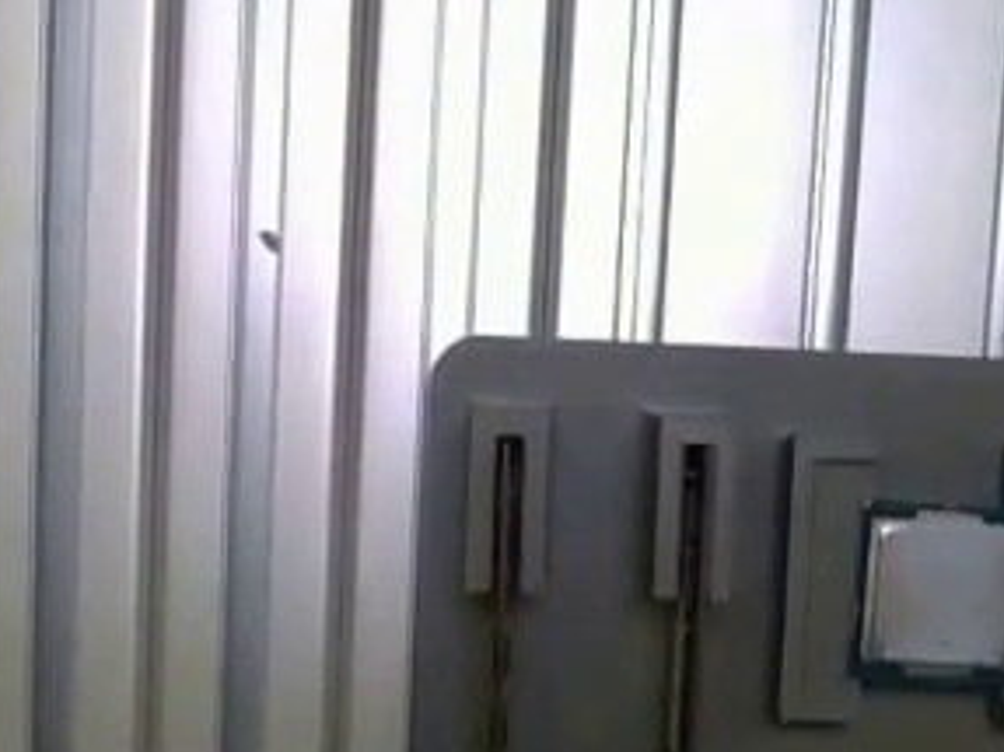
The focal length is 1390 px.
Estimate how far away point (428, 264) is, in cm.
28.7
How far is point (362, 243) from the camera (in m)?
0.286
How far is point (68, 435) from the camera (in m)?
0.288
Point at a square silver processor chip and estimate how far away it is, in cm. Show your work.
Location: (949, 571)
Edge pixels: (937, 683), (950, 513)
Span in pixels = √((950 − 937)² + (683 − 513)²) = 170 px
True span ≈ 3.5 cm
Depth = focal length × true span / span in pixels = 1390 × 3.5 / 170 = 28.6 cm
